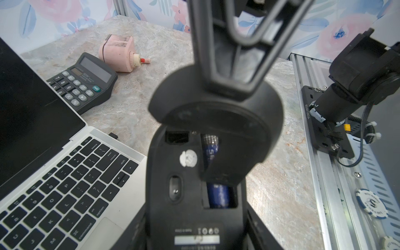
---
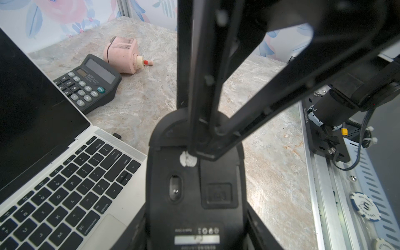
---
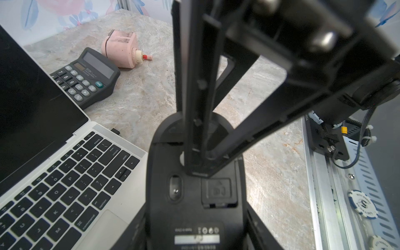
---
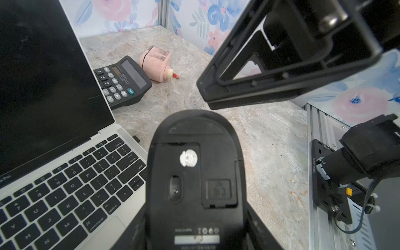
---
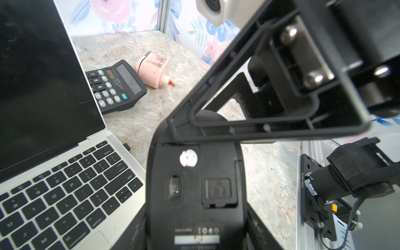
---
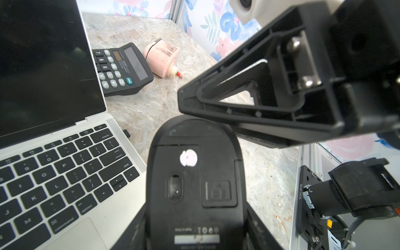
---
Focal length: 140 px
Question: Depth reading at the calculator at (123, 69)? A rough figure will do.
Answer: 12 inches

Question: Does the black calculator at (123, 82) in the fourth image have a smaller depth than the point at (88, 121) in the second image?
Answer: No

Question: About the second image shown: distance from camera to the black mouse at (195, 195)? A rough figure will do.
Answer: 3 inches

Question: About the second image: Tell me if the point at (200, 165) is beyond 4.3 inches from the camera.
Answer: No

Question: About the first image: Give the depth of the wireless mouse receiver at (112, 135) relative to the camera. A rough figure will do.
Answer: 10 inches

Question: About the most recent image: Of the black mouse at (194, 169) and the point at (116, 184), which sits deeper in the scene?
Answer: The point at (116, 184)

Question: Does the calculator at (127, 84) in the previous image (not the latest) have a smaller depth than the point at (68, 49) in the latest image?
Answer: No

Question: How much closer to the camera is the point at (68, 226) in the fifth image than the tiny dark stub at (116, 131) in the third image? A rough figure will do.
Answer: 3 inches

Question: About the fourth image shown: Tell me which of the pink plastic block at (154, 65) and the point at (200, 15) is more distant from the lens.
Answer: The point at (200, 15)

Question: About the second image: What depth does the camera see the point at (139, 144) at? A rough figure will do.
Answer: 10 inches

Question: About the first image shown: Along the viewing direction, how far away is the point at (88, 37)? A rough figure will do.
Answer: 18 inches

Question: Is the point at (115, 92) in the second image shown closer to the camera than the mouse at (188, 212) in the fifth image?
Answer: No

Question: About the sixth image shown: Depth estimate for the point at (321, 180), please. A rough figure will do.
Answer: 16 inches

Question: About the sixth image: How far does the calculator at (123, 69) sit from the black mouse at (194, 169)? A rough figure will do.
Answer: 12 inches

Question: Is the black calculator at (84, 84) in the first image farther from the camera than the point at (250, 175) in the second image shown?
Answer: Yes

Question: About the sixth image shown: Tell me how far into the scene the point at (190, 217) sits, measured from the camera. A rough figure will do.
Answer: 3 inches

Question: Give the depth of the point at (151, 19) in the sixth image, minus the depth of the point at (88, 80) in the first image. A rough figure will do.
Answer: 10 inches

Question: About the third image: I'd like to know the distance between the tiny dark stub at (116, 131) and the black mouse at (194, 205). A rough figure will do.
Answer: 9 inches

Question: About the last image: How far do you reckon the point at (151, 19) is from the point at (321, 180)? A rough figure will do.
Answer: 31 inches

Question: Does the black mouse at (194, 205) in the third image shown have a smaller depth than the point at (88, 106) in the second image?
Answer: Yes

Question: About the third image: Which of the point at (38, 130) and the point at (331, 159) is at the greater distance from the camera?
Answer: The point at (331, 159)

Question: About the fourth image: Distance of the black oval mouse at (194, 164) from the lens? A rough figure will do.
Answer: 3 inches

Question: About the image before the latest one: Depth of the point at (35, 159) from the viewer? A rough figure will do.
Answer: 8 inches

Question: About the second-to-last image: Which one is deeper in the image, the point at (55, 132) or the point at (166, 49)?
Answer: The point at (166, 49)

